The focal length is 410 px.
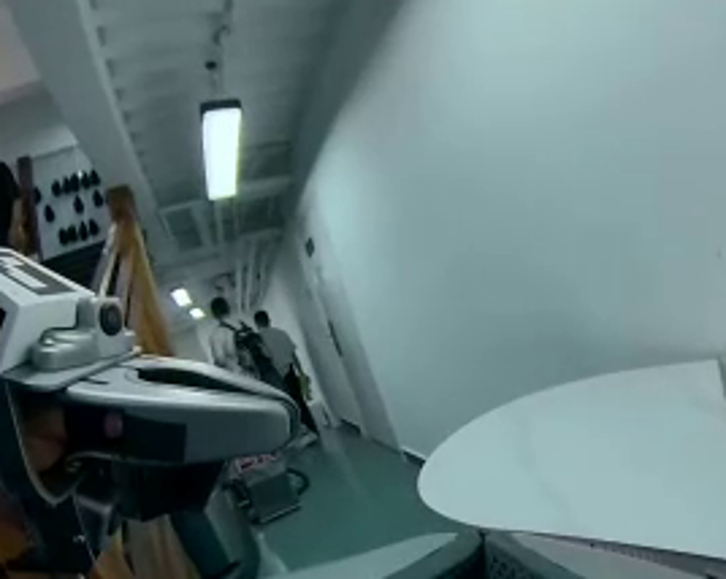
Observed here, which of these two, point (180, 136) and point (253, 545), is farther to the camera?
point (180, 136)

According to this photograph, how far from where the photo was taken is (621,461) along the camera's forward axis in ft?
1.476

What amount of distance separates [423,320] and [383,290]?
43.2 cm

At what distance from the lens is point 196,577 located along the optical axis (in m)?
1.576

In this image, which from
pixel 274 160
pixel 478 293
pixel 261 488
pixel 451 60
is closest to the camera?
pixel 451 60

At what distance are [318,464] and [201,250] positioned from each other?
2.509m

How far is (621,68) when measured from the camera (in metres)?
0.706

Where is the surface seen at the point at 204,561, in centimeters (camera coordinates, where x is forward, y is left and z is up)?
(169.6, 80.5, -120.8)

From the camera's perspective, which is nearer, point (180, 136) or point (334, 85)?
point (334, 85)

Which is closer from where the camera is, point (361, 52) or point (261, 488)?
point (361, 52)

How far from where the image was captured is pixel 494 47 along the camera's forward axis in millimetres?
1050

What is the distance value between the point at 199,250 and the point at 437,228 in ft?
11.554

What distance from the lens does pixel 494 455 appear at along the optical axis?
0.651 meters

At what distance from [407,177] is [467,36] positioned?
64.5 centimetres

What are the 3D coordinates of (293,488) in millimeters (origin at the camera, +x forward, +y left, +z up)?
(2775, 543, -1379)

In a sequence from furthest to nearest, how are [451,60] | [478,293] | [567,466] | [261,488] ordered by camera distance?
[261,488] → [478,293] → [451,60] → [567,466]

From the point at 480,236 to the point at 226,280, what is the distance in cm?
414.5

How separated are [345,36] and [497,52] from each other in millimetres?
1150

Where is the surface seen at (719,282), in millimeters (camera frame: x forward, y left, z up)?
(600, -679, 34)

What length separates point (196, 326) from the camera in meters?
4.814

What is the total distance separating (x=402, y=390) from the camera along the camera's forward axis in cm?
250.3

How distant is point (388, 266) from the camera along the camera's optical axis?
2.132 metres

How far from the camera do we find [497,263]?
50.47 inches
